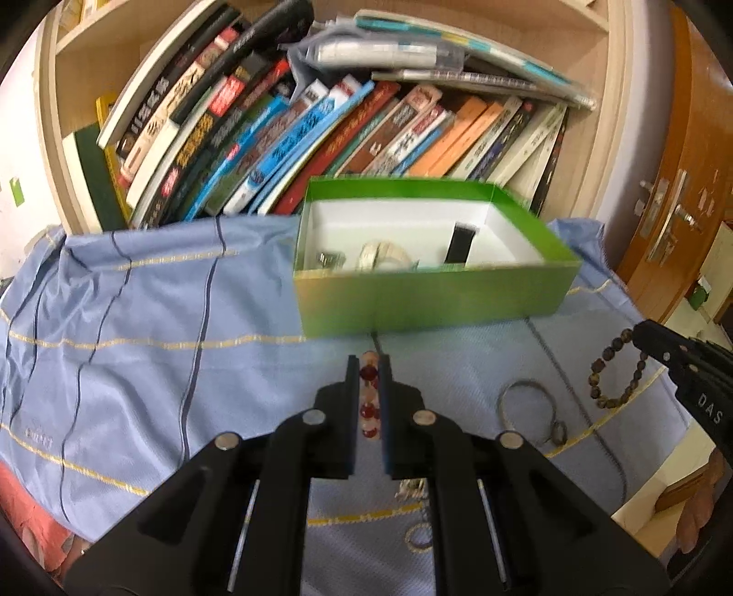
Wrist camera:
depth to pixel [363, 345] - 24 cm
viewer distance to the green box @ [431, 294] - 22 cm
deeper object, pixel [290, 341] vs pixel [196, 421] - pixel [290, 341]
